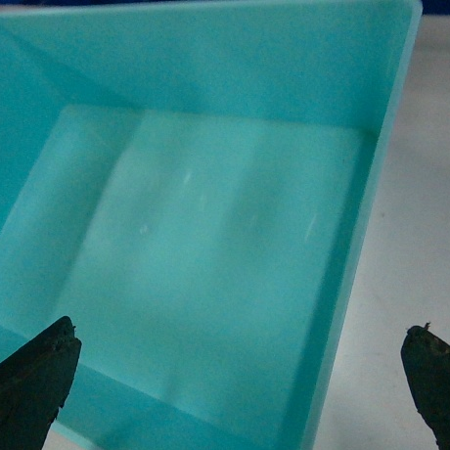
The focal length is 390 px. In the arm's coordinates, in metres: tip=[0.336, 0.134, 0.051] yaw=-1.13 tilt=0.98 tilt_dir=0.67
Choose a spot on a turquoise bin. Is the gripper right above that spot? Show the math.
Turquoise bin: at (153, 173)
Going straight down, the gripper lands at: (301, 379)
Error right in the image ≈ -0.108 m
Error up in the image ≈ 0.164 m
Image right, in the arm's axes = (cos(yaw), sin(yaw)) = (cos(-1.13), sin(-1.13)) = (0.427, -0.904)
Image up, in the arm's axes = (-sin(yaw), cos(yaw)) = (0.904, 0.427)
Move = error right × image right + error up × image up = -0.108 × (0.427, -0.904) + 0.164 × (0.904, 0.427) = (0.102, 0.168) m
Target = tip + move = (0.336, 0.134) + (0.102, 0.168) = (0.438, 0.302) m
Distance to move = √(0.102² + 0.168²) = 0.197 m
Lined up (within 0.02 m)? 0.197 ≥ 0.02, so no
